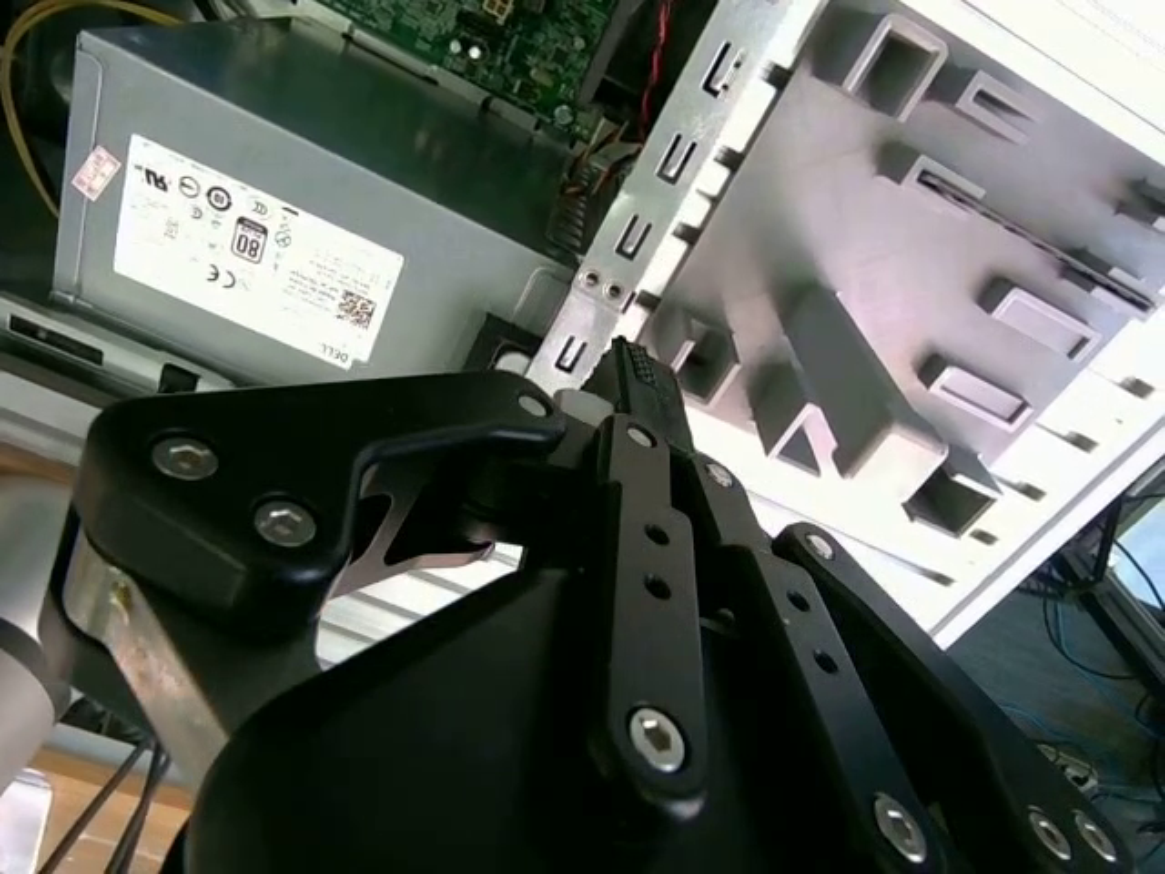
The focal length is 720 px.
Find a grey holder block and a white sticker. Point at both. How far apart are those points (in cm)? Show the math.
Grey holder block: at (883, 59), depth ≈ 29.4 cm
White sticker: at (204, 237), depth ≈ 20.4 cm
Difference in the image plane ≈ 25.2 cm
Depth difference = 29.4 - 20.4 = 9.0 cm
Straight-line distance = √(difference in the image plane² + depth difference²) = √(25.2² + 9.0²) = 26.8 cm
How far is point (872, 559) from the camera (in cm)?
46.1
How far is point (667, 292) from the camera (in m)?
0.37
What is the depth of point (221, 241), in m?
0.20
